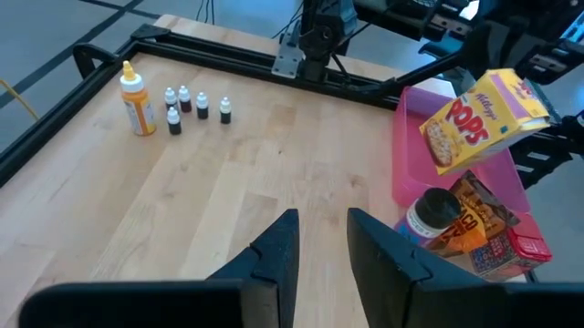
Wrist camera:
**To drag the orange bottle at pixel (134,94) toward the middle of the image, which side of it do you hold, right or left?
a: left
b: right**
b

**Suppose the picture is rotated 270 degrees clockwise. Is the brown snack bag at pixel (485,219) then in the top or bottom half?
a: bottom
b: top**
b

